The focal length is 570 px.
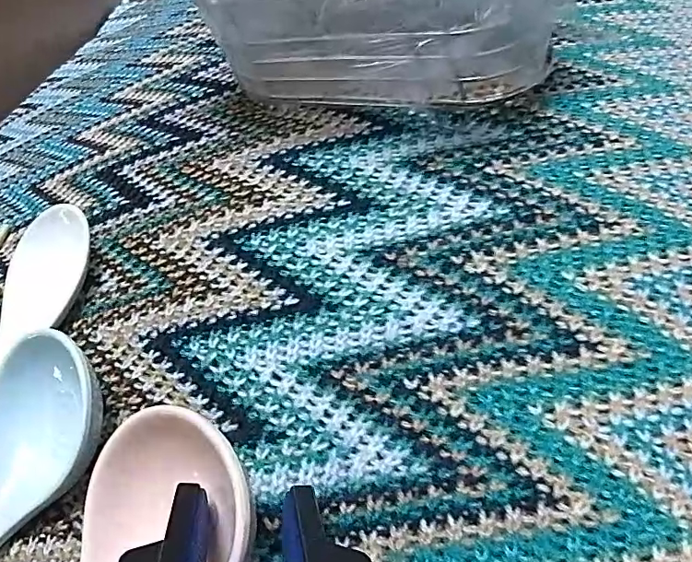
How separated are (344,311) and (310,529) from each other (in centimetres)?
7.1

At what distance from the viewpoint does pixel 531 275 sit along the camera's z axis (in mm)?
146

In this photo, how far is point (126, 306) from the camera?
0.180 metres

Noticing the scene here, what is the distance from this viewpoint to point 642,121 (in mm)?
175

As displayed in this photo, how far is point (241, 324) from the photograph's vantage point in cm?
16.1

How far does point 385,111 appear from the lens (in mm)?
213

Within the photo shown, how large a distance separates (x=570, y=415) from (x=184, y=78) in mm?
256

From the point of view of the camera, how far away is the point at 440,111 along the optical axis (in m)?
0.209

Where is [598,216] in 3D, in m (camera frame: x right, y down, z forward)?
(0.074, -0.020, 0.154)

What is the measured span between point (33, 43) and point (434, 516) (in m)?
0.509

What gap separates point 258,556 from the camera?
0.376 ft

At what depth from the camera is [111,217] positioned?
21.8cm

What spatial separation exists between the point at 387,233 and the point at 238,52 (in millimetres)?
108

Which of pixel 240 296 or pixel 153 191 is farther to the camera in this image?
pixel 153 191

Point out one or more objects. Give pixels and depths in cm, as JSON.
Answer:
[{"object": "knitted zigzag cloth", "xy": [552, 329], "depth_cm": 13.5}, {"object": "pink ceramic spoon", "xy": [137, 476], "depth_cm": 12.0}]

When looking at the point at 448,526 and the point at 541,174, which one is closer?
the point at 448,526

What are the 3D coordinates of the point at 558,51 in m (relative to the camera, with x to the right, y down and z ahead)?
(0.093, -0.099, 0.217)
